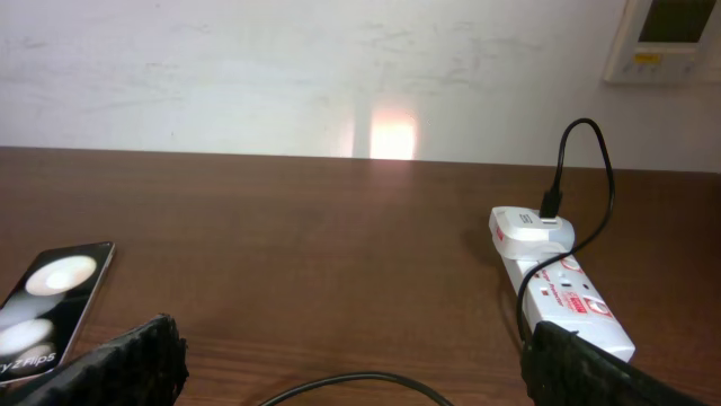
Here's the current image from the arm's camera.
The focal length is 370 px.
Do I correct left or right to get aligned with the phone at column 46, row 303?
A. right B. left
B
gripper has to go left to reach the white adapter at column 564, row 302?
A. Yes B. No
B
